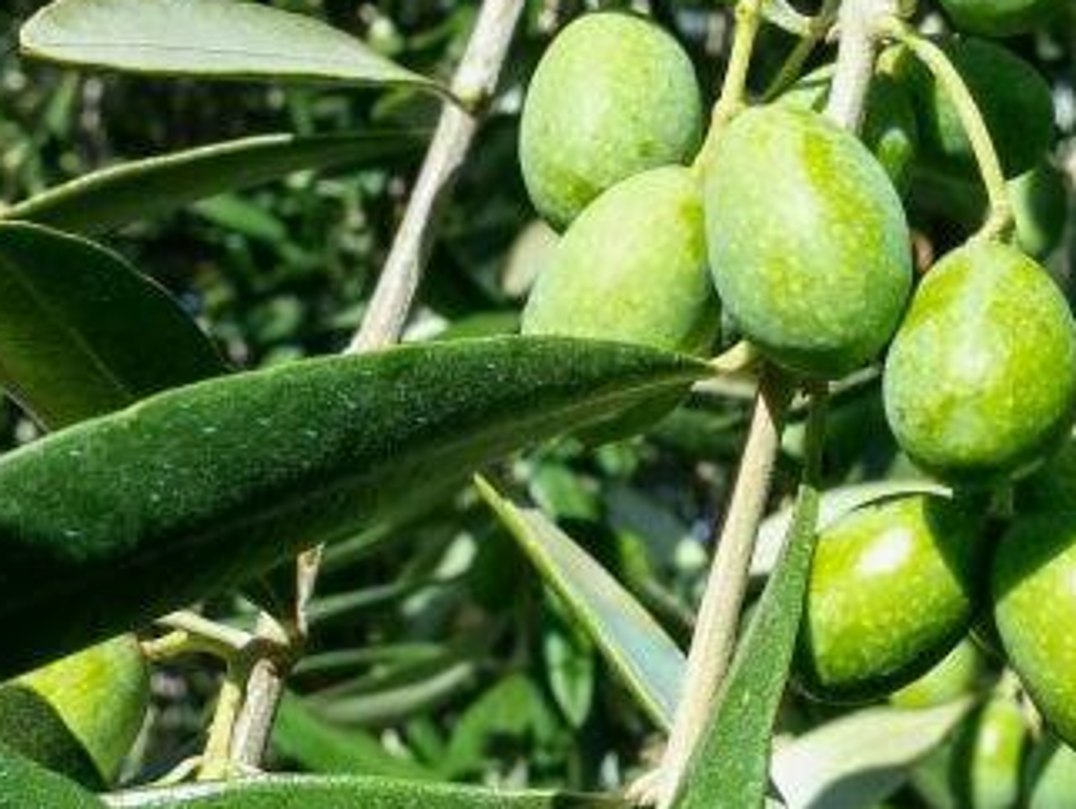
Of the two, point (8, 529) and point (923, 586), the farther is point (923, 586).
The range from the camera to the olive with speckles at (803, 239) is 0.279 m.
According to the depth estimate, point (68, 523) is 0.247 m from the camera.
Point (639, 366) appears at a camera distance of 0.287 m.
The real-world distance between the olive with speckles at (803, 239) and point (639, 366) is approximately 0.018 m.
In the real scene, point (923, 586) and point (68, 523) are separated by 0.083 m, point to point.
